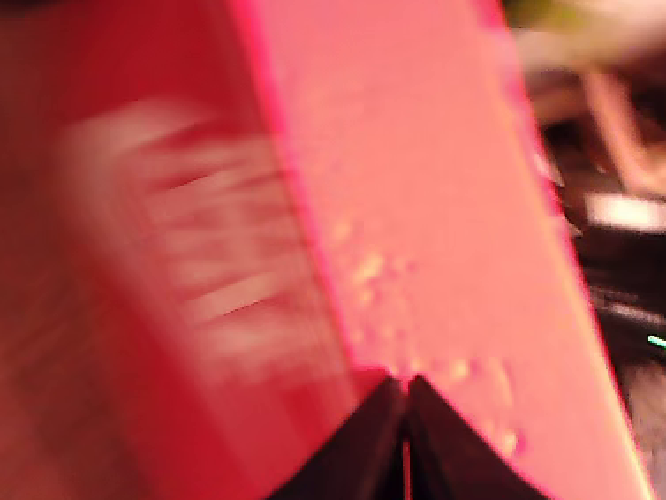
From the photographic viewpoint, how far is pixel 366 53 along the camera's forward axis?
0.14 metres

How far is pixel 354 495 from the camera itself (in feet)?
0.30

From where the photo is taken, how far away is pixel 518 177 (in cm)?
13.8

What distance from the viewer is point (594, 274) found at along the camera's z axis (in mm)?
522

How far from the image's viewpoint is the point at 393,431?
0.11 m

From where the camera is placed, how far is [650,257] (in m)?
0.51

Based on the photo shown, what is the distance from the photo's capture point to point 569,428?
0.435ft

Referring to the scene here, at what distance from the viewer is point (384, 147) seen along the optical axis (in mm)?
139

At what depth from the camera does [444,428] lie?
0.359 ft
